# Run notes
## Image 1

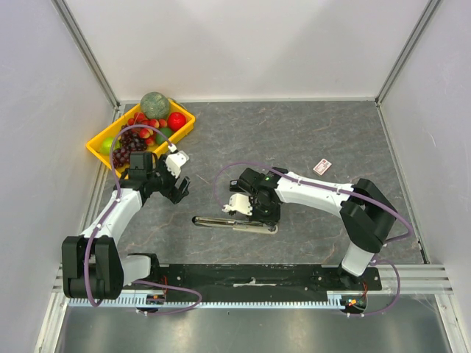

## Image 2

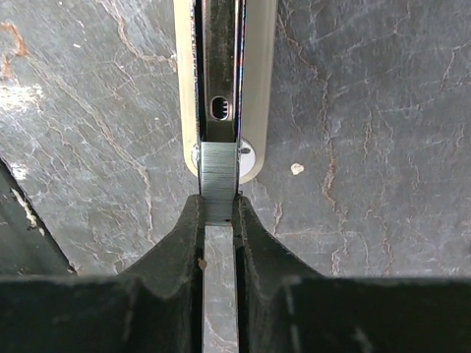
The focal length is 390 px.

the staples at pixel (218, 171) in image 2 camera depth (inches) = 5.4
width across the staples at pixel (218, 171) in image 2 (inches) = 0.5
